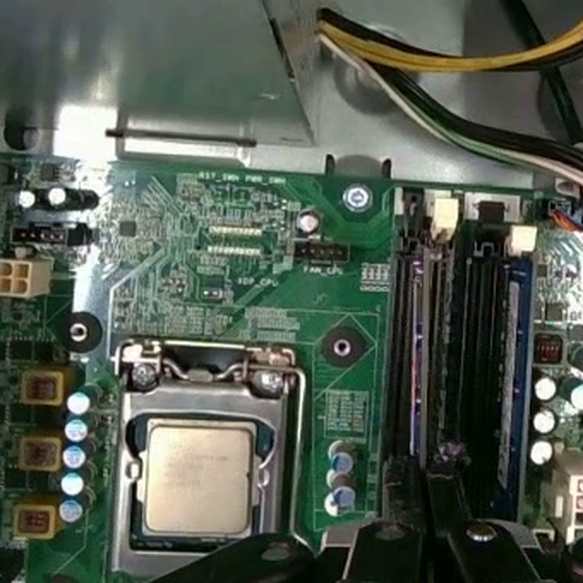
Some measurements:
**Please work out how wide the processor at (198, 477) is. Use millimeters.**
Somewhere near 31mm.

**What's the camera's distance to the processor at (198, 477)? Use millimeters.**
It's roughly 188mm from the lens.

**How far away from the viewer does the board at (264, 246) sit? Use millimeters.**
About 196mm.

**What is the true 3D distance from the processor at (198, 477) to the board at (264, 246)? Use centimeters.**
Close to 6.7cm.

